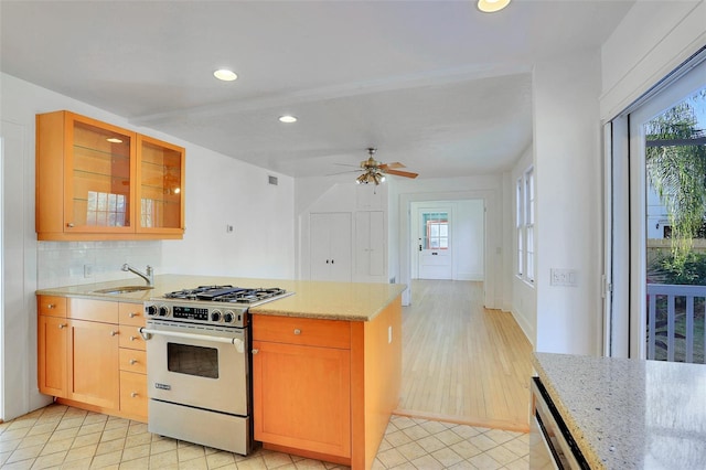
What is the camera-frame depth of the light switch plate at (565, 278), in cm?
206.1
